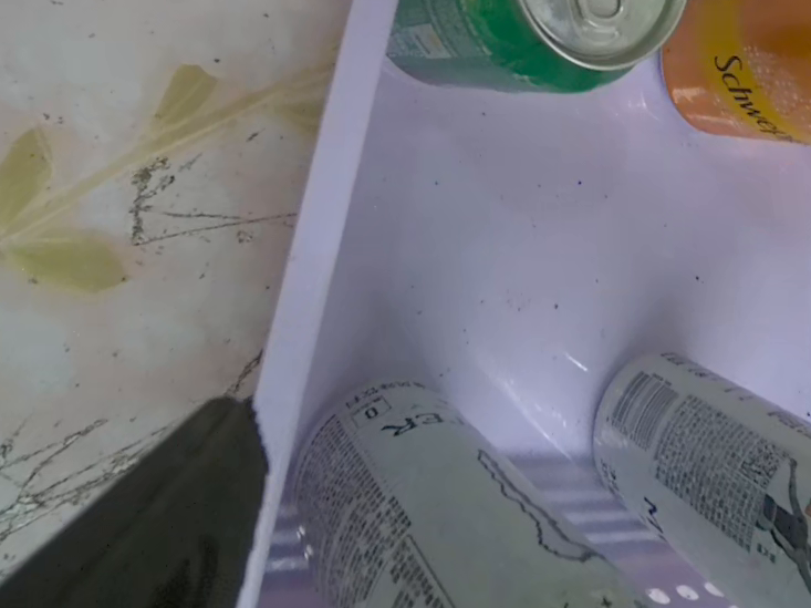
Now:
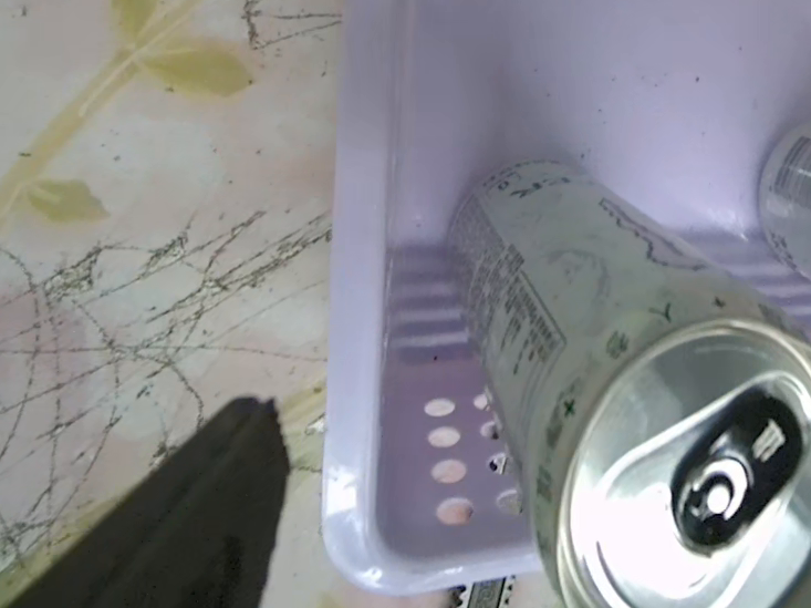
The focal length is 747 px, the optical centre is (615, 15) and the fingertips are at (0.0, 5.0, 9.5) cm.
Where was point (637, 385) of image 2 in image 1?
out of view
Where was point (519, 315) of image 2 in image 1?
[410, 589]
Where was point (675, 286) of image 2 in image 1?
[569, 583]
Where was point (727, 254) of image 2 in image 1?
[559, 477]
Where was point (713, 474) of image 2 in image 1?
out of view
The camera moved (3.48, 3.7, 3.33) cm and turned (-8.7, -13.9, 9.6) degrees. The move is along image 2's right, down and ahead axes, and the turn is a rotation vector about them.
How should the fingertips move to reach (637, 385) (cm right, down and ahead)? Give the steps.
Same point in image 1: out of view, so can't triangulate
Depth ≈ 11.5 cm
Right of the camera ≈ 0.3 cm
Down from the camera ≈ 5.3 cm
From the fingertips = (right, down, depth) - fingertips = (0.3, 5.3, 11.5) - (0.0, 5.0, 9.5) = (0.3, 0.3, 2.0) cm
Between the fingers? no
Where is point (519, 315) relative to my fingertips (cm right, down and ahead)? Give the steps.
Same point in image 1: (410, 589)
Lens distortion: small
Without the rotation = (410, 589) rotated by (8.7, 13.9, -9.6) degrees = (684, 426)
Shift in x = 684 - 519 = 165 px
Pixels from centre = 684 - 615 = 69 px
Depth = (focal length · move right - pixels from centre · move ahead) / shift = (747 · 3.48 - 69 · 3.33) / 165 = (2599.56 - 229.77) / 165 = 2369.79 / 165 = 14.4 cm
Right of the camera ≈ -1.8 cm
Down from the camera ≈ 5.4 cm
From the fingertips = (right, down, depth) - fingertips = (-1.8, 5.4, 14.4) - (0.0, 5.0, 9.5) = (-1.8, 0.4, 4.9) cm
Between the fingers? no
